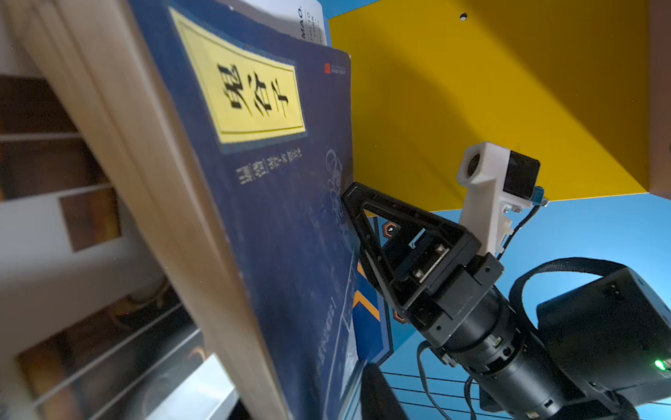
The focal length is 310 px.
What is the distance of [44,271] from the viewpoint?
2.49 inches

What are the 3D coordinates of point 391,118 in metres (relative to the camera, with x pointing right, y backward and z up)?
(0.056, -0.322, 0.088)

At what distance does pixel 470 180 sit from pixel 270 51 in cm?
19.0

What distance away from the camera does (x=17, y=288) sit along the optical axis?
59mm

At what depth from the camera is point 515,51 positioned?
0.909 ft

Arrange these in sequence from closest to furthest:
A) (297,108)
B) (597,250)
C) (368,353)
(297,108)
(597,250)
(368,353)

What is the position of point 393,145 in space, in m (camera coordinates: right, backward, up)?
(0.059, -0.327, 0.063)

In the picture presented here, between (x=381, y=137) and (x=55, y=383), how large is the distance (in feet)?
1.002

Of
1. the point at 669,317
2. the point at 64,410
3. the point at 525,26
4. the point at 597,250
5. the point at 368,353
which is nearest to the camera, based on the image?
the point at 64,410

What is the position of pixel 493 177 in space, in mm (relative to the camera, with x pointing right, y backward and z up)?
(115, -233, 23)

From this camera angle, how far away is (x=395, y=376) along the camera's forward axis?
0.814m

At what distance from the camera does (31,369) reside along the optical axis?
6.0cm

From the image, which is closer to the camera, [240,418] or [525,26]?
[240,418]

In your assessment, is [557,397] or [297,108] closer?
[297,108]

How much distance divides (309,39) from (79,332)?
19.0 cm

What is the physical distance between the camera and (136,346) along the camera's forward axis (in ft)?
0.269

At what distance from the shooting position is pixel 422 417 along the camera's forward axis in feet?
2.656

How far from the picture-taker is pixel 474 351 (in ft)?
0.727

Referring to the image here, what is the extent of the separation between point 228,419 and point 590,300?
0.229m

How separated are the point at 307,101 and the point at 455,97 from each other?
0.209 m

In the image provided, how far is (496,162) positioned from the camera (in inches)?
9.22

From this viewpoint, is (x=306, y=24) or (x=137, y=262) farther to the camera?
(x=306, y=24)

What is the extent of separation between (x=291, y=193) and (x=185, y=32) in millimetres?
53
